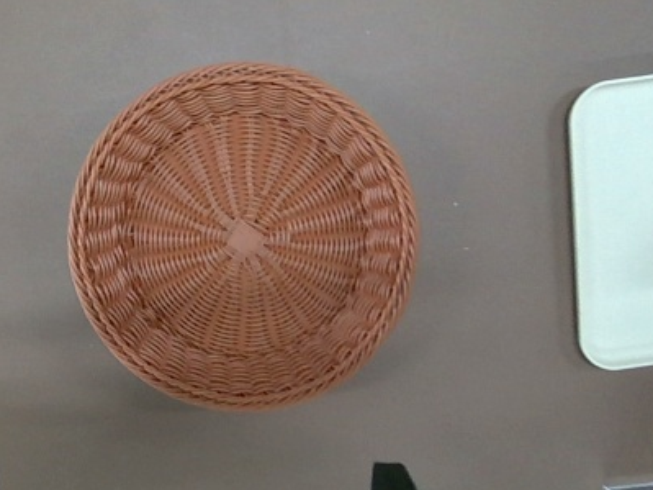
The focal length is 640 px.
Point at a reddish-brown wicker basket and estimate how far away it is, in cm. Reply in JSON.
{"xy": [244, 220], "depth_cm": 57.2}
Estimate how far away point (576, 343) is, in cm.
60.1
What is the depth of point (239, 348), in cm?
59.0
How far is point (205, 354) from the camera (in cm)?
58.7
